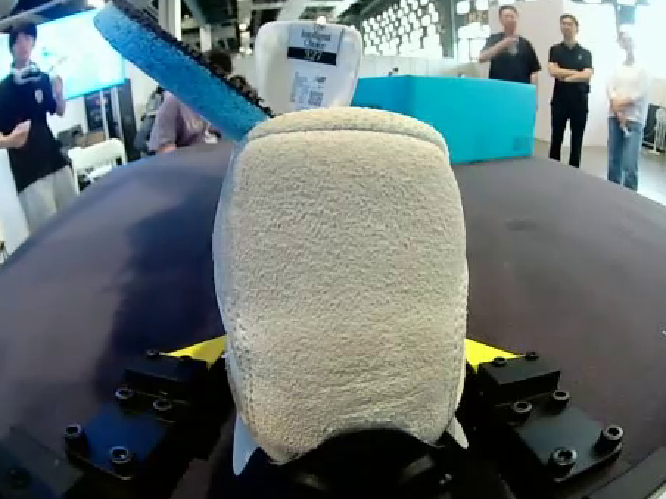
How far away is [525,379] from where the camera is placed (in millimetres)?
68

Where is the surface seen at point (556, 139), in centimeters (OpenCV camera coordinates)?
(206.5, -98.1, 218.7)

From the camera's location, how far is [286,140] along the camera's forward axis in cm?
7.0

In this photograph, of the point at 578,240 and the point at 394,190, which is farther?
the point at 578,240

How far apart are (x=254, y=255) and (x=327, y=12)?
789.0 centimetres

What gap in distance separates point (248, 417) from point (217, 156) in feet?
2.182

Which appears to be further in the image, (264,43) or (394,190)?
(264,43)

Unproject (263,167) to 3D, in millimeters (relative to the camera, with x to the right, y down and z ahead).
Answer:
(-16, -19, 69)

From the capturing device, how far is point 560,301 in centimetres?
16.4

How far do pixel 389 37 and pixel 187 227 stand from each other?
22.865 feet

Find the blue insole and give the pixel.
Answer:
(176, 68)

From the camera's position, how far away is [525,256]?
214 millimetres

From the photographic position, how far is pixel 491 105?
0.417 m

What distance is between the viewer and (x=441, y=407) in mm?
67

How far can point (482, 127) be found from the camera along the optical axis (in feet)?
1.413

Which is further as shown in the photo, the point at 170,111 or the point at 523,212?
the point at 170,111

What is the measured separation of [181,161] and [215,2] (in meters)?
7.125

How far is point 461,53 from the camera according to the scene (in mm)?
4458
